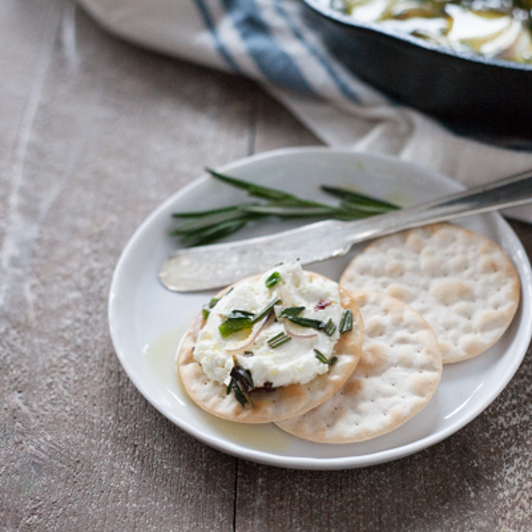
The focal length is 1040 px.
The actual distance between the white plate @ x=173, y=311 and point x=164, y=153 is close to 103 mm.
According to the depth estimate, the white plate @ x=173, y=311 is 409 mm from the camera.
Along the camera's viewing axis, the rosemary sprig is 439 mm out.
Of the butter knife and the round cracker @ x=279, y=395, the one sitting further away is the butter knife.
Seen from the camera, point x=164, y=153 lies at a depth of 482 mm.
